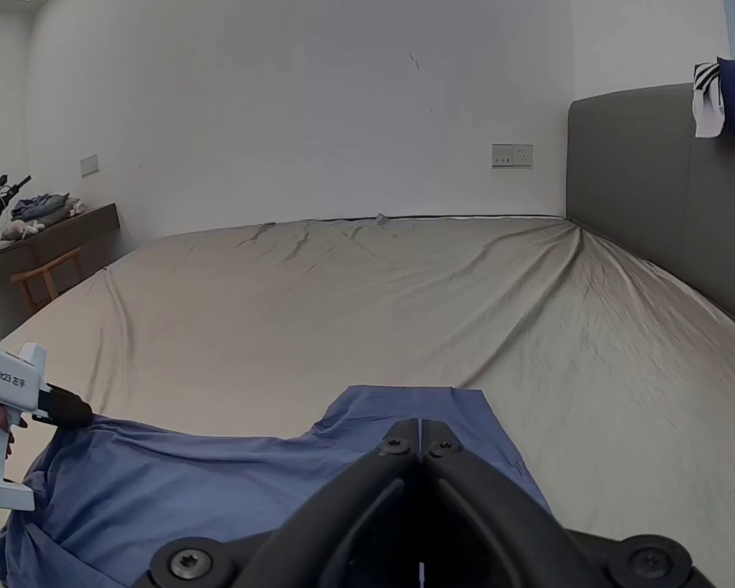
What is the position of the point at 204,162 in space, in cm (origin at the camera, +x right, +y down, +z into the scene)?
(-76.4, -58.2, 136.2)

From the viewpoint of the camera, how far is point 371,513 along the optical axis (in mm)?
67

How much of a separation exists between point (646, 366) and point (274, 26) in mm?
1639

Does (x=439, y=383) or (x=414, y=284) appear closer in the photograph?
(x=439, y=383)

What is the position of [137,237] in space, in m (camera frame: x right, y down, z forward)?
(-1.264, -0.289, 1.560)

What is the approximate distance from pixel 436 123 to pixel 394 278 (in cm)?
79.3

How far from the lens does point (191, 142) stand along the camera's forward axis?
132.5 centimetres

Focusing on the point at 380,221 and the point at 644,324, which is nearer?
the point at 644,324

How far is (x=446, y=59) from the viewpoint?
1080 millimetres

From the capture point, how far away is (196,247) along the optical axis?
123.1 cm

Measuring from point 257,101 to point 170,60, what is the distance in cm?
55.2

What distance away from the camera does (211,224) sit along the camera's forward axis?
4.885ft

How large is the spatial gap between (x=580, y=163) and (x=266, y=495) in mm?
1366

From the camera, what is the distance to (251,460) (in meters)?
0.348

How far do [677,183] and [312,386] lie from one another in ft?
2.941

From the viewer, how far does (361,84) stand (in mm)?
1165

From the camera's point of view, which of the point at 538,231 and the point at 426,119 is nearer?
the point at 538,231

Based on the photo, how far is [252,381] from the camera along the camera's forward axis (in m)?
0.486

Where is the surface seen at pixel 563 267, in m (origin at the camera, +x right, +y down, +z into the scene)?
(0.475, -0.063, 0.719)

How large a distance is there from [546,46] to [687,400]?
4.556 feet

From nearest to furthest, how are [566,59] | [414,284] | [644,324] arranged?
[644,324] < [414,284] < [566,59]

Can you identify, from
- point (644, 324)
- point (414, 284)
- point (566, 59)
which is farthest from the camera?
point (566, 59)

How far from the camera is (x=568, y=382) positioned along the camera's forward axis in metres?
0.390
